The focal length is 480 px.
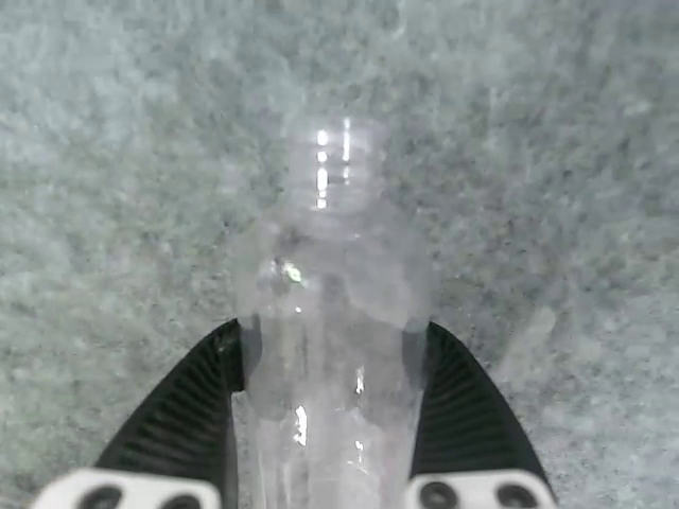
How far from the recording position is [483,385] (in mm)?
102

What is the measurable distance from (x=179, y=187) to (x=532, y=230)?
0.088 metres

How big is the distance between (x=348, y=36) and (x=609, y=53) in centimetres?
5.6

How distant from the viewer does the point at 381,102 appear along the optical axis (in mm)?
108

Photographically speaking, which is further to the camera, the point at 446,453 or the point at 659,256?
the point at 659,256

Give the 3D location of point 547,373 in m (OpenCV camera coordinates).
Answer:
(0.057, 0.034, 0.137)

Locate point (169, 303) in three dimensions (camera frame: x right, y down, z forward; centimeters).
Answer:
(-4.9, 1.3, 13.2)

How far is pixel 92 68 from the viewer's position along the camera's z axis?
0.353 feet

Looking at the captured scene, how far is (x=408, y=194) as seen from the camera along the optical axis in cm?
11.6

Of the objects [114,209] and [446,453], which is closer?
[446,453]

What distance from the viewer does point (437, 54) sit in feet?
0.340

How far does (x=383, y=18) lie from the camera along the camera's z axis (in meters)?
0.101

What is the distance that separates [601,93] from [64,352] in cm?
15.6

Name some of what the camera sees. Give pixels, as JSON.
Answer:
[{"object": "clear uncapped bottle", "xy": [328, 287]}]

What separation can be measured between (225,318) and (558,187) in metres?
0.092

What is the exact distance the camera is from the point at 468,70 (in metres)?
0.105

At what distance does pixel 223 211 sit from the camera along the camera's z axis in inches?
4.73
